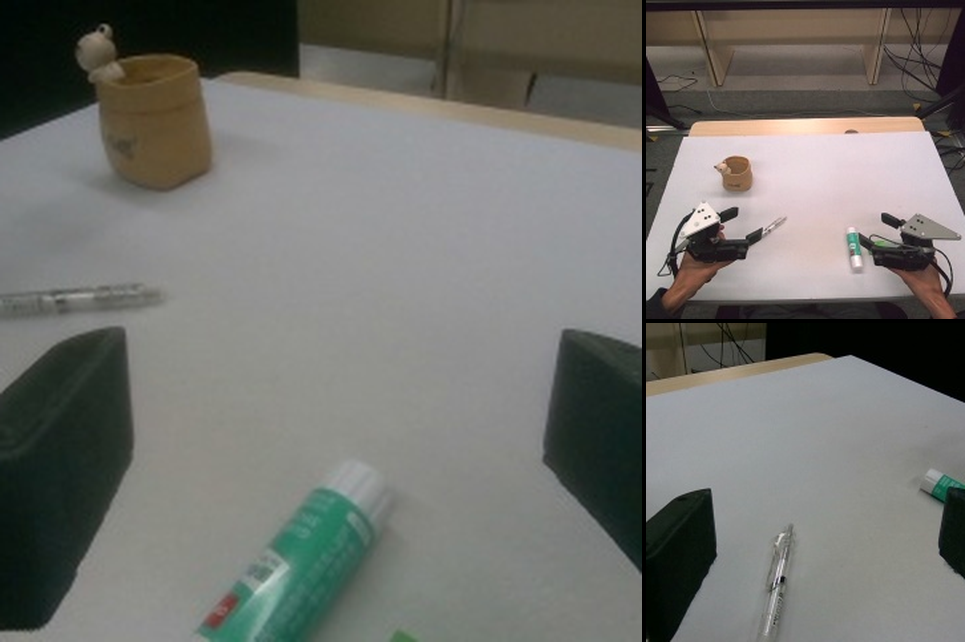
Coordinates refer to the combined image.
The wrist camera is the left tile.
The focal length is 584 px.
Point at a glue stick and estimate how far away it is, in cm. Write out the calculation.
Position in the image: (301, 555)
Edge pixels: (274, 540), (339, 595)
Apparent span = sqrt((339 - 274)^2 + (595 - 540)^2) = 85 px
True span: about 2.4 cm
Distance from the camera = focal length * true span / apparent span = 584 * 2.4 / 85 = 16.5 cm
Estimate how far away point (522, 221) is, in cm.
34.7
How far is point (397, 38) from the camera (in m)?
1.753
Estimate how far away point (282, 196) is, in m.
0.402
